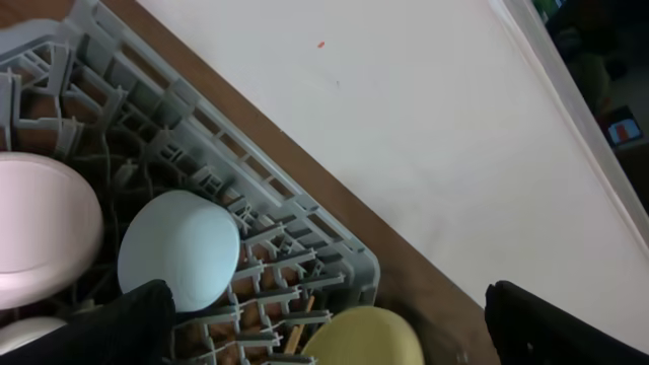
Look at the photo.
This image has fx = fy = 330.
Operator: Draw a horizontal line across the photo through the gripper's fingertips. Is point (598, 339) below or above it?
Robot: below
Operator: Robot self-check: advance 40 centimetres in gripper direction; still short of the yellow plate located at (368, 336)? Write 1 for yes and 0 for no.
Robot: 0
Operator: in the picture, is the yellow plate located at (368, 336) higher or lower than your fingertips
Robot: lower
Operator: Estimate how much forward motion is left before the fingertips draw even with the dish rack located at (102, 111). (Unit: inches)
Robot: 10.9 inches
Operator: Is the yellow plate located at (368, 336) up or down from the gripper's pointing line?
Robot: down
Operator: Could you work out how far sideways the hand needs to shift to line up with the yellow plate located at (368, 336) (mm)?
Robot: 49 millimetres to the right
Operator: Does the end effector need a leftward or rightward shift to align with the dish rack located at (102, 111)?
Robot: left
